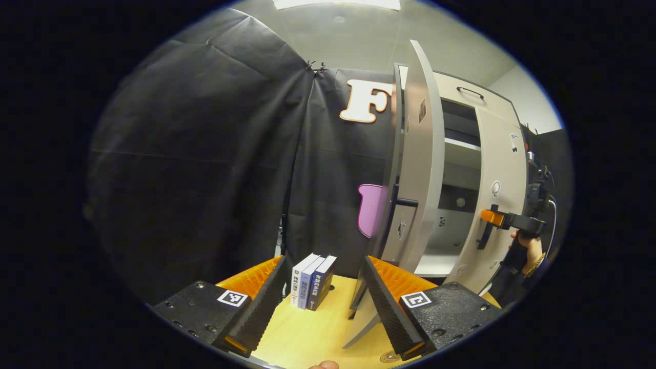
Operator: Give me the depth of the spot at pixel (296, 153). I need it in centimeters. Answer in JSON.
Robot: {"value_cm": 68.9}
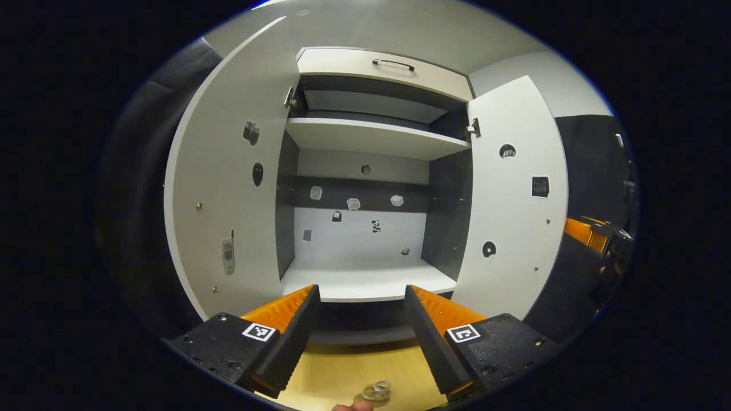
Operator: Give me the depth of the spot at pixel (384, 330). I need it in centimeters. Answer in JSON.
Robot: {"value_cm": 43.1}
